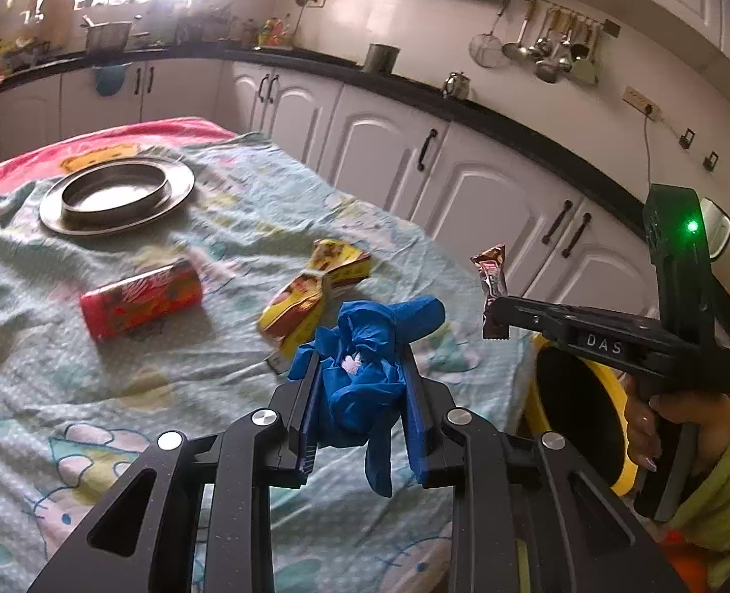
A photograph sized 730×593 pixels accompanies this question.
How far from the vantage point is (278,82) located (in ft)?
3.280

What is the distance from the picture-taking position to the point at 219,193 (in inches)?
13.00

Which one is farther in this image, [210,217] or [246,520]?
[210,217]

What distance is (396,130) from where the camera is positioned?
81.7 centimetres

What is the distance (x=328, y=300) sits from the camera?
0.250 meters

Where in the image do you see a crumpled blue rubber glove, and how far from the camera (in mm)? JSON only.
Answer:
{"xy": [366, 352], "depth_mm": 103}

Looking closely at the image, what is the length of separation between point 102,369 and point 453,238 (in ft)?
2.766

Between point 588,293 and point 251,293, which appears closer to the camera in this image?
point 251,293

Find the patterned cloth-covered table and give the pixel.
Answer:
(53, 368)

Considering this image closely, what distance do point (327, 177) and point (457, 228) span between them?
19.50 inches

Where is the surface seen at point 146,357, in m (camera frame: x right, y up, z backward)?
(-0.138, -0.040, -0.161)

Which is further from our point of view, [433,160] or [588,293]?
[433,160]

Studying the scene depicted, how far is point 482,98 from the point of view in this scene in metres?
1.076

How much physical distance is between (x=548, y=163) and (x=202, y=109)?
5.026ft

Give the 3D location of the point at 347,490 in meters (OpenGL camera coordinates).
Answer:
(-0.009, -0.103, -0.144)

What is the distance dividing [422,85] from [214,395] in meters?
1.426

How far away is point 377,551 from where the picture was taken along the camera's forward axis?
0.125 m

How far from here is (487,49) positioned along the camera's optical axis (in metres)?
0.919

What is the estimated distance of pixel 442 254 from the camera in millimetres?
373

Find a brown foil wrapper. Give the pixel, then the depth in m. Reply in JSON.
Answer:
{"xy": [492, 272], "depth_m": 0.229}
